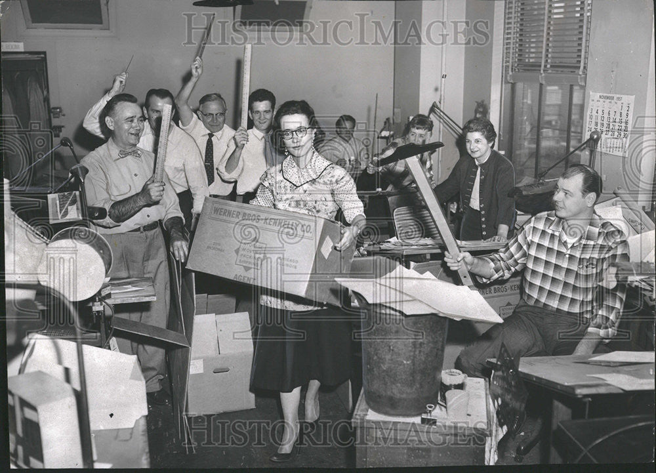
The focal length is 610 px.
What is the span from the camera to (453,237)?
3.04 m

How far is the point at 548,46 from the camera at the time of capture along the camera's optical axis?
4668 mm

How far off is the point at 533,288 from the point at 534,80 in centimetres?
226

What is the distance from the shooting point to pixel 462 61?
227 inches

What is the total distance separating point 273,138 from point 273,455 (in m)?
2.01

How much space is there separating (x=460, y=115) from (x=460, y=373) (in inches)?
138

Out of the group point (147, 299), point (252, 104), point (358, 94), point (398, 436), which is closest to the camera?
point (398, 436)

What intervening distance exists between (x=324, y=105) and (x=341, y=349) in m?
3.99

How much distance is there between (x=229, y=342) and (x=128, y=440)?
94cm

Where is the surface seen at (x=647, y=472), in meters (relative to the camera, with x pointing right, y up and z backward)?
(1.48, -1.10, -2.85)

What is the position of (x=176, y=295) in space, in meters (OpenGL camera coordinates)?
(-0.89, -0.35, -3.63)

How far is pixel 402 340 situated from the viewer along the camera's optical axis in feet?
8.09

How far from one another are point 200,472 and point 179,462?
0.15 metres

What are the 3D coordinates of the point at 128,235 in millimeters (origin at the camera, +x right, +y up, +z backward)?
(-1158, 8, -3570)

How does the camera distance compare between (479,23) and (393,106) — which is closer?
(479,23)

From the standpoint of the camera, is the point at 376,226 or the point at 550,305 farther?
the point at 376,226

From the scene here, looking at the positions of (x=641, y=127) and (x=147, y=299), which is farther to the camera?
(x=641, y=127)

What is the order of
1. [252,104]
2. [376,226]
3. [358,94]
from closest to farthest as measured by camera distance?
1. [252,104]
2. [376,226]
3. [358,94]

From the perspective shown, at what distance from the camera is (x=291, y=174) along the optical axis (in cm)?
314

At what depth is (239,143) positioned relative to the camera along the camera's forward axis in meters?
3.94

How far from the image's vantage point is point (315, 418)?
3.38m

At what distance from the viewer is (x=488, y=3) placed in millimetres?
5305

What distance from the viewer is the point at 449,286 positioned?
8.70 ft
